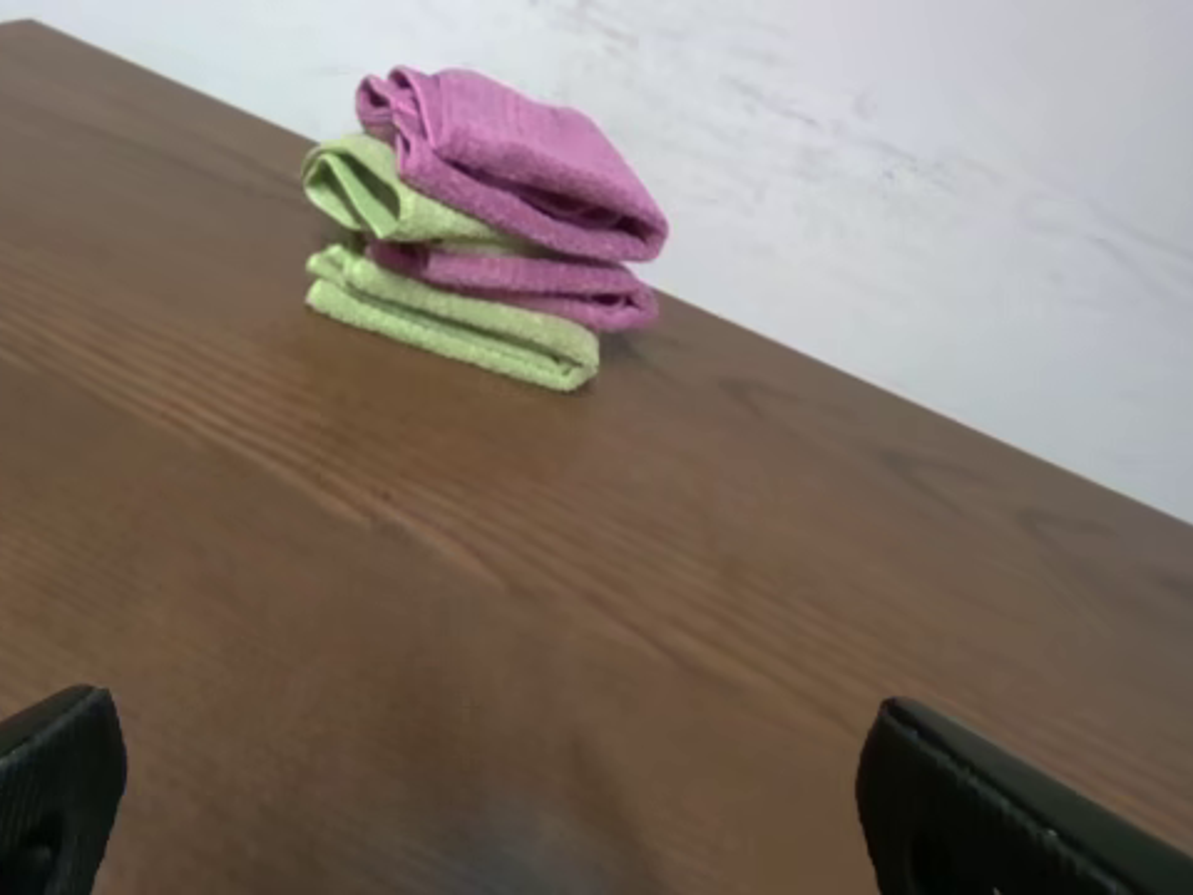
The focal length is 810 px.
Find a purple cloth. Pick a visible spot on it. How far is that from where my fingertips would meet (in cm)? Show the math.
Where the fingertips would meet: pixel (477, 734), depth ≈ 9.5 cm
Purple cloth: pixel (505, 157), depth ≈ 38.5 cm
Forward = object depth − fingertip depth = 38.5 − 9.5 = 29.0 cm
Right of the fingertips ≈ 1.1 cm
Down from the fingertips ≈ -17.2 cm
Total distance = √(forward² + right² + down²) = √(29.0² + 1.1² + (-17.2)²) = 33.7 cm
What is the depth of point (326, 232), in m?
0.52
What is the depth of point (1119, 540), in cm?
52.8
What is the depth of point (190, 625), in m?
0.27
